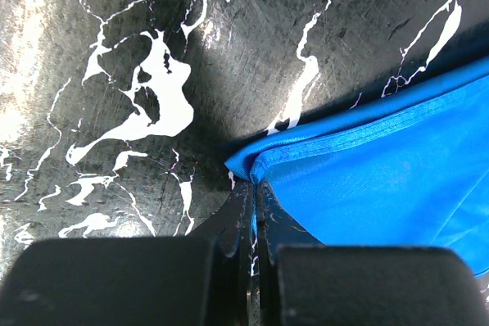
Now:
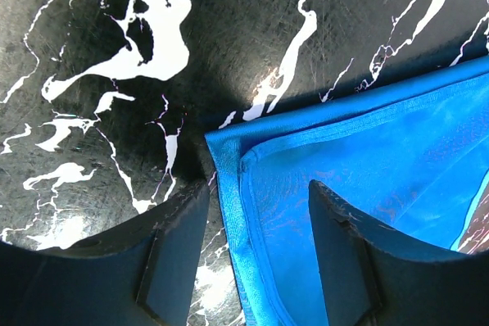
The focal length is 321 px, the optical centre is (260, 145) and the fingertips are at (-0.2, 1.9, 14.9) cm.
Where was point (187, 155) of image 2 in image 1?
[202, 197]
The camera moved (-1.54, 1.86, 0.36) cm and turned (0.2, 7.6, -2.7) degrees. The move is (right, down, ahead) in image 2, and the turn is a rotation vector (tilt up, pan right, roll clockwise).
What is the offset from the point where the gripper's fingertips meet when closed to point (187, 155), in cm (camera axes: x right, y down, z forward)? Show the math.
Same point in image 1: (202, 197)
Lens distortion: small
With the camera's turn undone = (202, 197) rotated by (-0.2, -7.6, 2.7) degrees = (154, 196)
Shift in y = 196 − 155 = 41 px
Pixels from centre = 196 − 145 = 51 px
Depth = (focal length × move down − pixels from centre × move ahead) ÷ shift = (321 × 1.86 − 51 × 0.36) ÷ 41 = (597.06 − 18.36) ÷ 41 = 578.7 ÷ 41 = 14.1 cm
Right of the camera = (x − centre x) × depth ÷ focal length = (187 − 260) × 14.1 ÷ 321 = -3.2 cm
Down from the camera = (y − centre y) × depth ÷ focal length = (155 − 145) × 14.1 ÷ 321 = 0.4 cm
From the fingertips = (right, down, depth) − fingertips = (-3.2, 0.4, 14.1) − (-0.2, 1.9, 14.9) = (-3.0, -1.5, -0.8) cm
If I closed now, would that point be between the fingertips? maybe
